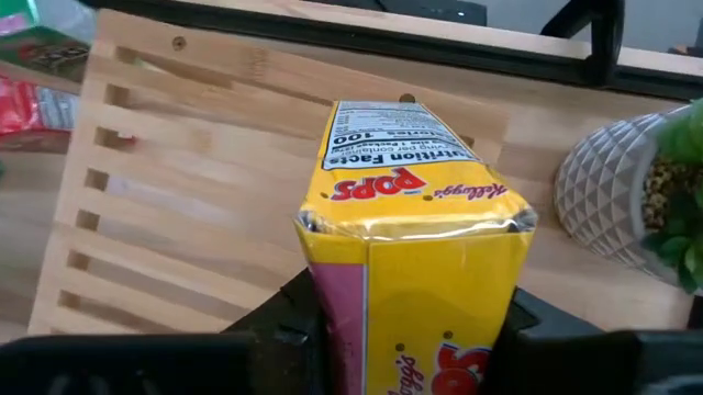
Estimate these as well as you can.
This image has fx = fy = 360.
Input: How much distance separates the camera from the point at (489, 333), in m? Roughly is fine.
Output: 0.06 meters
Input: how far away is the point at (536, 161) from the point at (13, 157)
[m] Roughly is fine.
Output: 0.59 meters
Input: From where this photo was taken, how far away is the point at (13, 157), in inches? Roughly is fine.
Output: 16 inches
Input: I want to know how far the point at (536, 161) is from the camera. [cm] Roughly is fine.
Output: 35 centimeters
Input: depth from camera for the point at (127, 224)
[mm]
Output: 219 millimeters
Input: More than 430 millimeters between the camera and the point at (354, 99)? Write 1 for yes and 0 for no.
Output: 0
